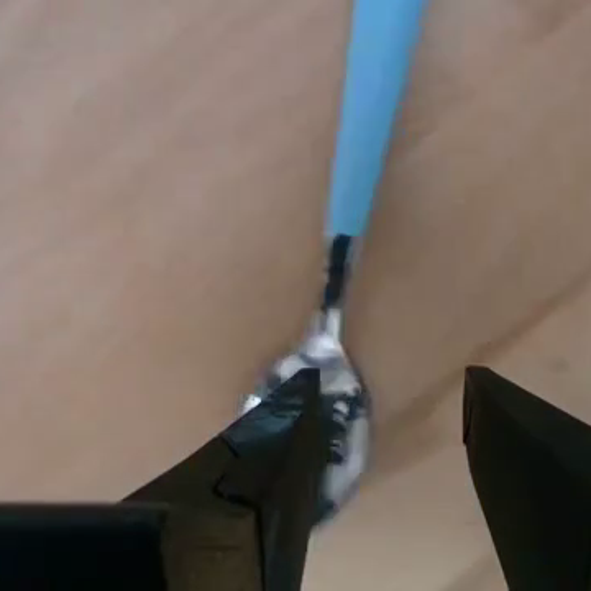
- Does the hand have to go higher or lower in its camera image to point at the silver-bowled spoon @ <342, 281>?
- up
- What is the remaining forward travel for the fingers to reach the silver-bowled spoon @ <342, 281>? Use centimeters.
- 2 cm
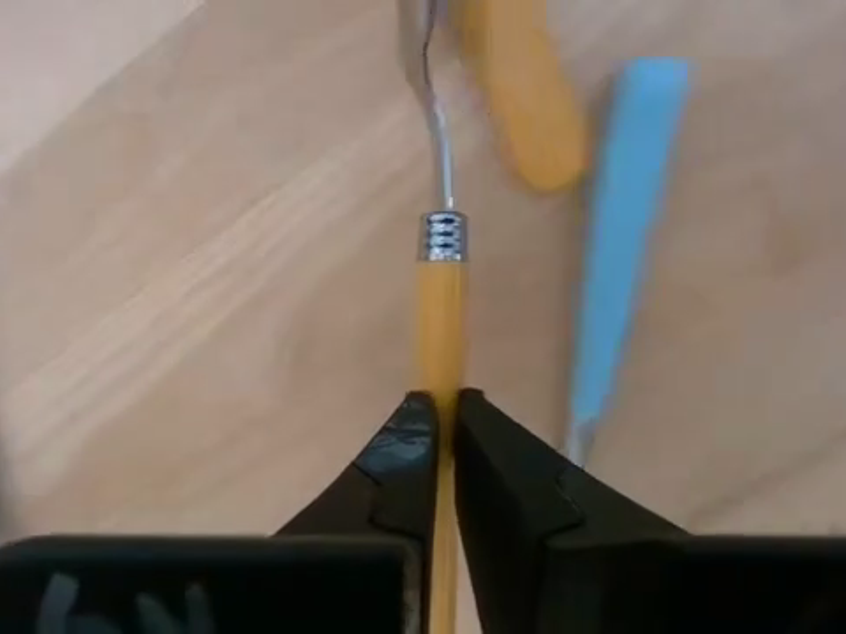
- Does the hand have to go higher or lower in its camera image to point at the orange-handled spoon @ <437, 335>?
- up
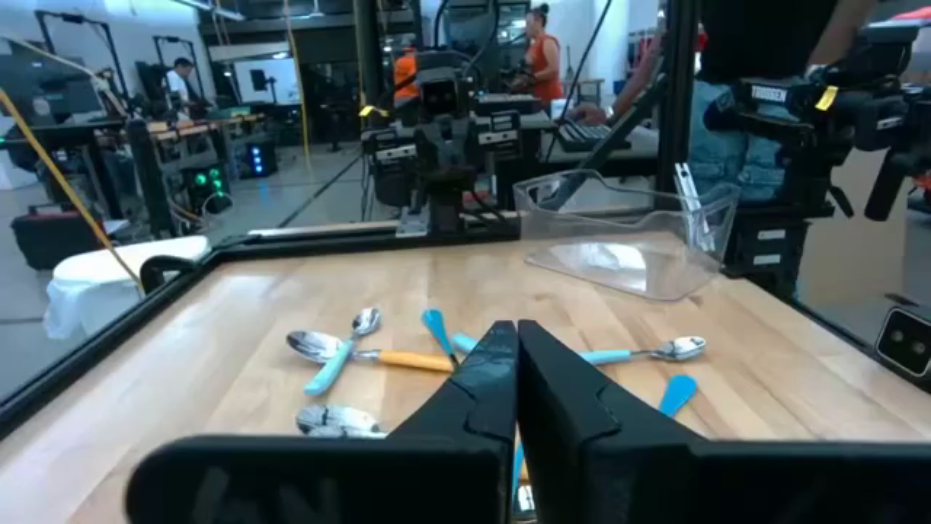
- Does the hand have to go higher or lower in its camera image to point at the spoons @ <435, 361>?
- down
